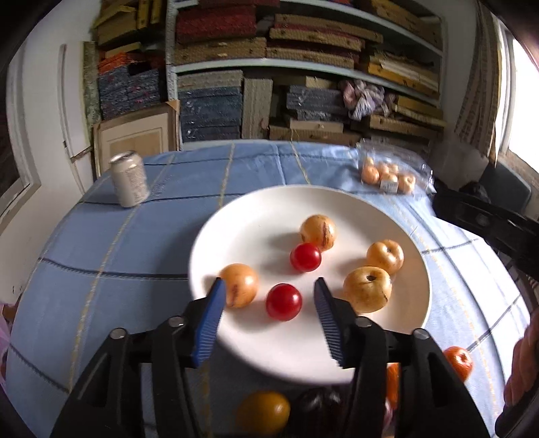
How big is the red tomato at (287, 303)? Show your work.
True span ≈ 3.0 cm
Opposite edges: (266, 296), (301, 308)
Apparent span = √((301 − 266)² + (308 − 296)²) = 37 px
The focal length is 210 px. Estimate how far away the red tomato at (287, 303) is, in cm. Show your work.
Distance = focal length × true span / apparent span = 210 × 3.0 / 37 = 17.0 cm
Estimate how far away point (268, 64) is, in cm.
89.0
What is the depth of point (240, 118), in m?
1.12
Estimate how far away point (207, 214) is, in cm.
29.7
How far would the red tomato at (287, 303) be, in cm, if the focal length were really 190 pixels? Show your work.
Distance = focal length × true span / apparent span = 190 × 3.0 / 37 = 15.4 cm
